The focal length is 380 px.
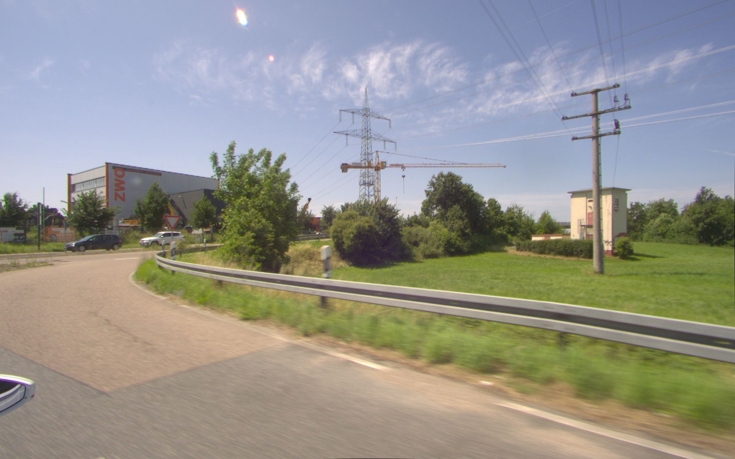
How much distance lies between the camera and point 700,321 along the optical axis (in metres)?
13.4

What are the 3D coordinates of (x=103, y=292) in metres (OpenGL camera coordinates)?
(-7.50, -1.51, -10.65)

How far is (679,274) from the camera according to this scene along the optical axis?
34768 millimetres

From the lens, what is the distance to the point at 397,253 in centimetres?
5222

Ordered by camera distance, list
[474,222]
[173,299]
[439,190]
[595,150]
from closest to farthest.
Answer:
[173,299] < [595,150] < [439,190] < [474,222]

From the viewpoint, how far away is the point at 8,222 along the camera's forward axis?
40.6 metres

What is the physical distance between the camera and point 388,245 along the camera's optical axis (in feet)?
168

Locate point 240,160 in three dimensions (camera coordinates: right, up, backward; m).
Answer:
(-9.11, 5.25, -26.81)

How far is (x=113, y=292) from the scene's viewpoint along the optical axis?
10517mm

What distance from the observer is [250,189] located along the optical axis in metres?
24.4

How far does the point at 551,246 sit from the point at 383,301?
64.5m

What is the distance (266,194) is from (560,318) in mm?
18406

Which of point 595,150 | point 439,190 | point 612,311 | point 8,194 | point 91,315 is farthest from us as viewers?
point 439,190

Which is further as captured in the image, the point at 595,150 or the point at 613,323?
the point at 595,150

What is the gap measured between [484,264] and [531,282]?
23428 millimetres

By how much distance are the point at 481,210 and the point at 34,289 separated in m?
76.2

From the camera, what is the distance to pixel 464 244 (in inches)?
2513

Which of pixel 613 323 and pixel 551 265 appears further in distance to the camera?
pixel 551 265

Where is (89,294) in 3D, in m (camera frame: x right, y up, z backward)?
(-7.52, -1.50, -10.14)

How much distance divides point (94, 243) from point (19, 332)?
32372 millimetres

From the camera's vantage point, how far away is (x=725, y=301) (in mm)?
17966

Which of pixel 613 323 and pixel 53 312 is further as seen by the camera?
pixel 613 323

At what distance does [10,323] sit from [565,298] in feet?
67.4
